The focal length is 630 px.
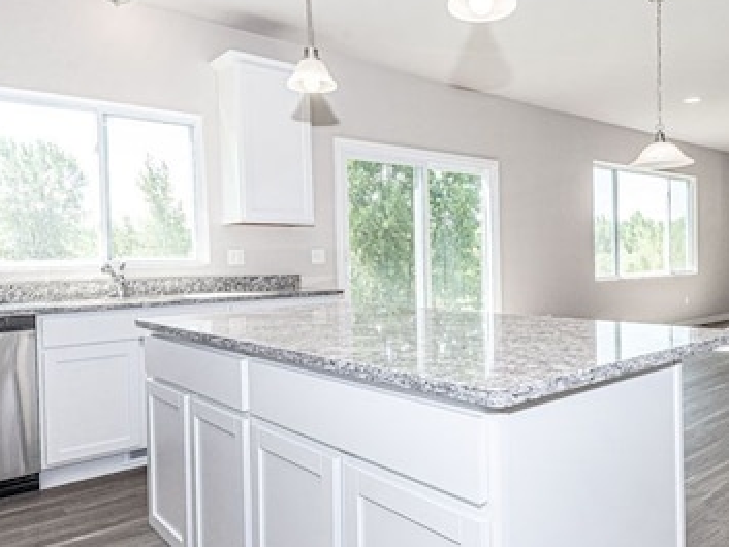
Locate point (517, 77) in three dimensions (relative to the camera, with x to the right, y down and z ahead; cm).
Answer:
(141, -180, 562)

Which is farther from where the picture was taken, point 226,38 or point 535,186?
point 535,186

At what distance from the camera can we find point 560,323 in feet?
6.22

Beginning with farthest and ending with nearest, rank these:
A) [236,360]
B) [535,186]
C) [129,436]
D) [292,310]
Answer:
[535,186] > [129,436] > [292,310] > [236,360]

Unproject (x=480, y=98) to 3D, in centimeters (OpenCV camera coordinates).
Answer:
(116, -174, 616)

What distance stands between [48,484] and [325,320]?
2.17 meters

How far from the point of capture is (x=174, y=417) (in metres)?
2.37

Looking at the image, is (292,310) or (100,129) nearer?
(292,310)

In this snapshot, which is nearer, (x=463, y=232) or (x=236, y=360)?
(x=236, y=360)

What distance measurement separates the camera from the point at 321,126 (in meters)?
5.04

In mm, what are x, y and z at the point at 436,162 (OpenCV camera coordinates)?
(689, -1031, 5818)

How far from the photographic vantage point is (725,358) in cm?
588

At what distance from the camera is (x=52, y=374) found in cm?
352

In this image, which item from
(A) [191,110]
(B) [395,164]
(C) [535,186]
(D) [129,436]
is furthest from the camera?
(C) [535,186]

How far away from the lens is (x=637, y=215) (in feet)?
26.2

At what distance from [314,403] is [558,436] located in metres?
0.62

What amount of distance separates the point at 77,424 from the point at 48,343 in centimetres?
45

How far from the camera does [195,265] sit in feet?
14.8

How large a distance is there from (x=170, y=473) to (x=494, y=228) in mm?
4434

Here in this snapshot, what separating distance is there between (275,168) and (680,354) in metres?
3.59

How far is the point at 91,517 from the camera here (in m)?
3.17

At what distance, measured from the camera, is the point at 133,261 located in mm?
4315

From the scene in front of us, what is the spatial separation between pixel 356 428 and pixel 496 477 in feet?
1.34
